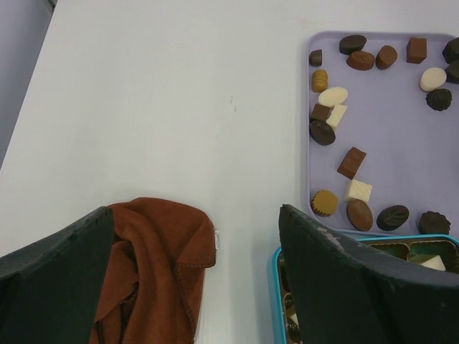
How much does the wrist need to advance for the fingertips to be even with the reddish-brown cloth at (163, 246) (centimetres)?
~8.6 centimetres

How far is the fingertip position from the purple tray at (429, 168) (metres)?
~0.366 metres

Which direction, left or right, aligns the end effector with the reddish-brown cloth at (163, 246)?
left

